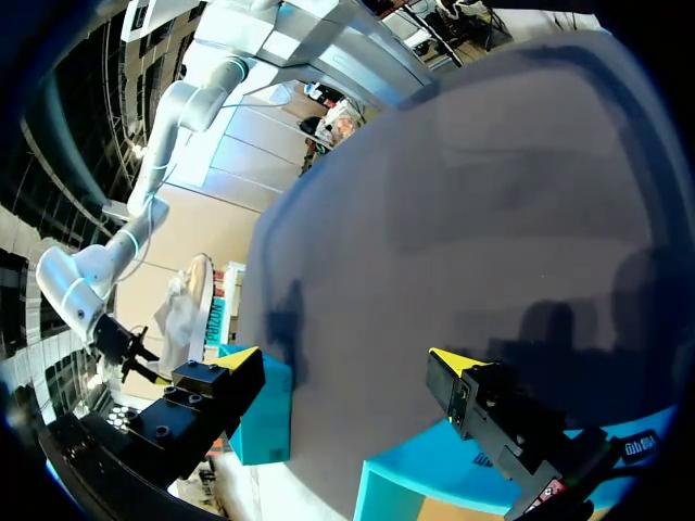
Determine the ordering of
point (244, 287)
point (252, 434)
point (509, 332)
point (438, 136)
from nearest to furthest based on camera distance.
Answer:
point (509, 332), point (438, 136), point (252, 434), point (244, 287)

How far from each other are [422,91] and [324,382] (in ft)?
2.224

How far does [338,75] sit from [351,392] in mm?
967

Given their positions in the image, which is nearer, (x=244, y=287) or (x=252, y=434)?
(x=252, y=434)

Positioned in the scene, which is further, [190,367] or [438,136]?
[438,136]

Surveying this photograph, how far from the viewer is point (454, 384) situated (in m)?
0.067

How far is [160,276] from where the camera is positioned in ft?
5.699

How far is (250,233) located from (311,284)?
2.007 m

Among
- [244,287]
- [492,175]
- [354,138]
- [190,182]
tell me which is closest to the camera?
[492,175]

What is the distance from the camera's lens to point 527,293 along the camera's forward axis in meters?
0.196

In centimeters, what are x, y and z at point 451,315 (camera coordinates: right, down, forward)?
(13.6, 6.3, 26.9)

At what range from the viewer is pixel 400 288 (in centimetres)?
34.7

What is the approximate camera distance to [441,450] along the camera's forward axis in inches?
5.87

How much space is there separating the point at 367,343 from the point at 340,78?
886 mm

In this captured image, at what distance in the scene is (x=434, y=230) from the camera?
1.043ft

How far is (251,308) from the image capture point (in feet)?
2.990

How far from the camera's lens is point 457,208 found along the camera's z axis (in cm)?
29.3

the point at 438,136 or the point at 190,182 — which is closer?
the point at 438,136

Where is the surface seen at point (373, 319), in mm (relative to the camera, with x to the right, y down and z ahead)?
(46, 89, 374)

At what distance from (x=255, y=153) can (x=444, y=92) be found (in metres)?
2.550

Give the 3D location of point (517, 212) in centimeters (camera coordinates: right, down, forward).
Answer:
(21.3, -6.7, 22.1)

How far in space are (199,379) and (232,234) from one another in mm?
2421

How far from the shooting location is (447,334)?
0.265 metres
